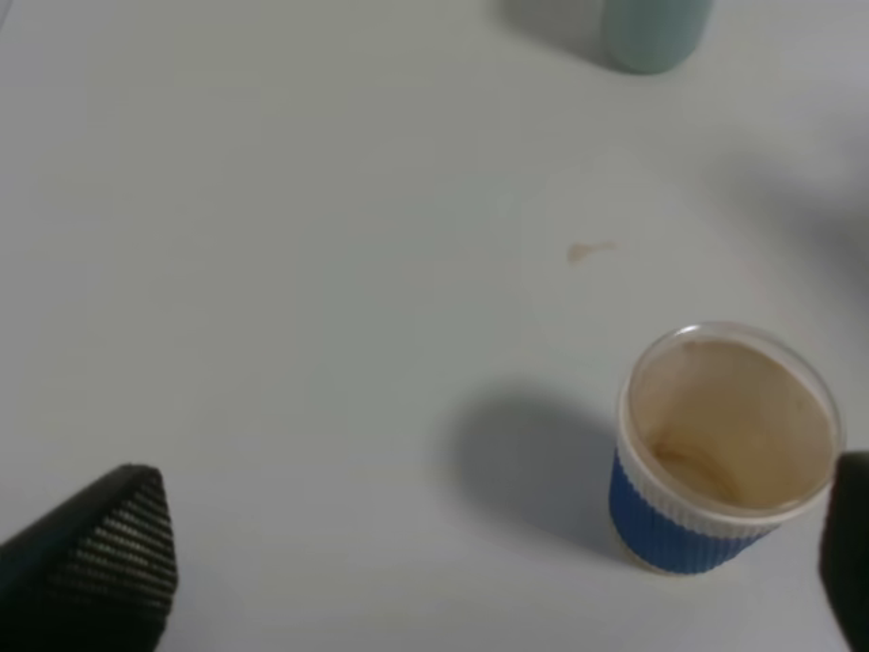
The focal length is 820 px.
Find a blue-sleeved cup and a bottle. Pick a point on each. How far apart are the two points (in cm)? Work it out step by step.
Blue-sleeved cup: pixel (731, 438), depth ≈ 32.0 cm
Bottle: pixel (649, 34), depth ≈ 46.5 cm
Offset across the image ≈ 20.5 cm
Depth offset = 46.5 - 32.0 = 14.5 cm
Straight-line distance = sqrt(offset across the image^2 + depth offset^2) = sqrt(20.5^2 + 14.5^2) = 25.1 cm
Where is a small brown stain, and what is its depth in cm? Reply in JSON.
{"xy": [577, 251], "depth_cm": 42.4}
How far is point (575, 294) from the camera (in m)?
0.41
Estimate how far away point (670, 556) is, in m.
0.32
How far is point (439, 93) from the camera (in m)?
0.49
